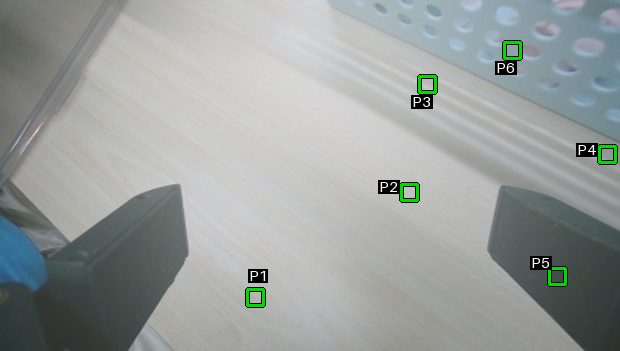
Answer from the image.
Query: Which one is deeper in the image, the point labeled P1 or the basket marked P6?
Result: That's the point labeled P1.
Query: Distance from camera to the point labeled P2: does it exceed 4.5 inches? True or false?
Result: true
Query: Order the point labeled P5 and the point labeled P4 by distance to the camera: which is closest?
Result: The point labeled P5 is in front.
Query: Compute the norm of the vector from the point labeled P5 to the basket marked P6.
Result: I get 4.3 inches.
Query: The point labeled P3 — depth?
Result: The camera is 7.1 inches from the point labeled P3.
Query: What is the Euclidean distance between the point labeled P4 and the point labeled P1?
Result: My estimate is 7.7 inches.
